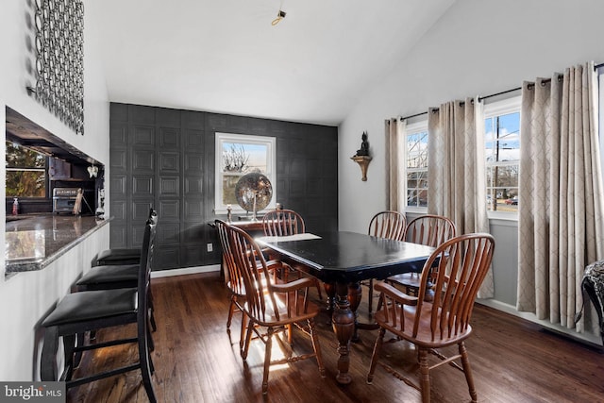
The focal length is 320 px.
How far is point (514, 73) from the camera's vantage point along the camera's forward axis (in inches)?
113

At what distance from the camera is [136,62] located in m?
3.38

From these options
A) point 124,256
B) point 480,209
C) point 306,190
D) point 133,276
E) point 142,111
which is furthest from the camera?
point 306,190

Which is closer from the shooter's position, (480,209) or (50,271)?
(50,271)

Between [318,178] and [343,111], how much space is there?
115cm

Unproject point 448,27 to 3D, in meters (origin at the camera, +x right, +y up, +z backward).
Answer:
(1.61, 1.90, -3.46)

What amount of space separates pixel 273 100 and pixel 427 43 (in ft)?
6.75

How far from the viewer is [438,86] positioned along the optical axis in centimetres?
359

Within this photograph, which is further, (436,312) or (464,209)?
(464,209)

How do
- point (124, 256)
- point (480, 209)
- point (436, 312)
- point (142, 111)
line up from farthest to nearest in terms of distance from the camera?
point (142, 111), point (480, 209), point (124, 256), point (436, 312)

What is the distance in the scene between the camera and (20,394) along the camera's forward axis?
1.17m

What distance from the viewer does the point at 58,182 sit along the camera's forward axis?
2.98m

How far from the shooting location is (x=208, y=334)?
252 cm

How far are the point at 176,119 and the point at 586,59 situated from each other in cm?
430

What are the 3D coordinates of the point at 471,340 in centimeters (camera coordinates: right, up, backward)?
(130, -107, -242)

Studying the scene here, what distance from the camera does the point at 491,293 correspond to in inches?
120

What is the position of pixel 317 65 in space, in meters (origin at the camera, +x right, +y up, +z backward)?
(0.19, 1.68, -3.90)

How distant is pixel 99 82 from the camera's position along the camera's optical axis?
123 inches

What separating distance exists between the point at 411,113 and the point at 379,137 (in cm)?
61

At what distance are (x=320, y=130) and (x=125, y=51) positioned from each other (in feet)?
9.81

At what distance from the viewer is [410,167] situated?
4.16 meters

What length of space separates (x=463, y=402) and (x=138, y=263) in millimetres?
2508
